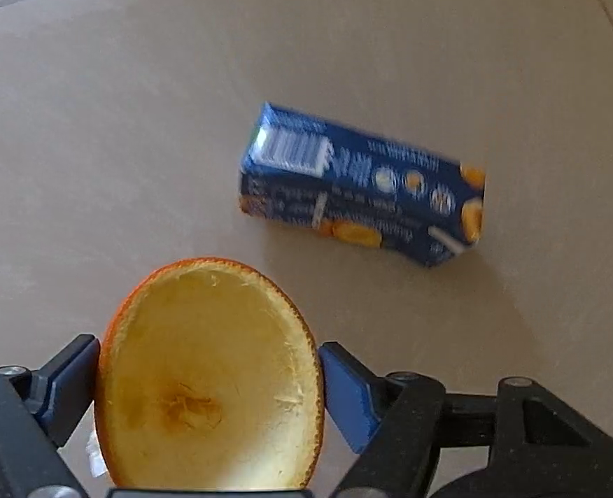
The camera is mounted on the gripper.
### Estimate the real-world distance between the point at column 29, row 52 and the hollow half orange peel seen at column 210, row 392.
Options: 45.9cm | 9.3cm | 15.9cm | 27.0cm
27.0cm

### Estimate the real-world distance between the point at column 355, row 303 and the blue juice carton seen at column 360, row 196.
Options: 3.3cm | 6.2cm | 11.6cm | 21.7cm
6.2cm

### Estimate the real-world distance between the point at column 186, row 232 and the point at column 441, row 189.
Options: 12.4cm | 20.5cm
12.4cm

### Estimate the real-world distance between the point at column 474, row 125 and the point at column 376, row 239.
Options: 6.4cm | 9.2cm
9.2cm

